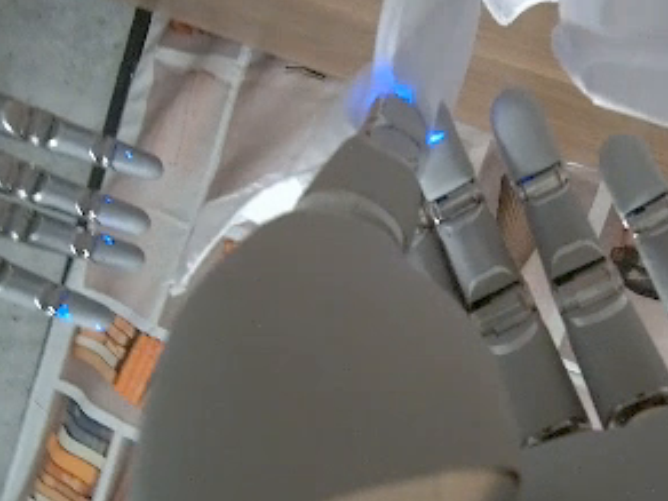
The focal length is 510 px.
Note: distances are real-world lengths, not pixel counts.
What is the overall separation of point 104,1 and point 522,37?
2.436 ft

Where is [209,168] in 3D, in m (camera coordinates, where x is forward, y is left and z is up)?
(0.801, 0.165, 0.104)

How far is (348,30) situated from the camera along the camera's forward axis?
20.64 inches

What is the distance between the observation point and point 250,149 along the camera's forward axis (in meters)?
0.77

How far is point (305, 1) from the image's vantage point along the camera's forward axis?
1.686 ft

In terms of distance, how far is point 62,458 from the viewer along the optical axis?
34.57 inches

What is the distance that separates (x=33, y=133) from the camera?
295mm

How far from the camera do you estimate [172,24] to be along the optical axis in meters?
0.90

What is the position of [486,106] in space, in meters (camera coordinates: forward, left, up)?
(0.502, -0.154, 0.132)

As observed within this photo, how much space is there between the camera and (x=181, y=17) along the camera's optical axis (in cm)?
80.9

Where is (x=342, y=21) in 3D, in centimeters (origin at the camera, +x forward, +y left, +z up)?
(51.2, -1.4, 19.6)

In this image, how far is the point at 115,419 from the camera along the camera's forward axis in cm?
84.5

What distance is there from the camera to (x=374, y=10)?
0.45 meters
